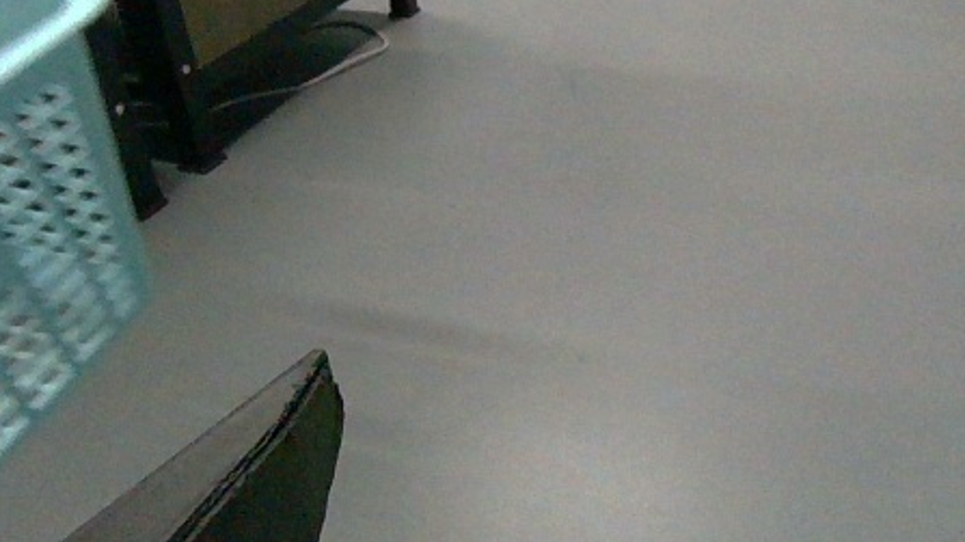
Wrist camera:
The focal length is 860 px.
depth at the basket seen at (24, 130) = 0.374 meters.
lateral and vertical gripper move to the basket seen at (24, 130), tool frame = Left 0.263 meters, then down 0.100 meters.
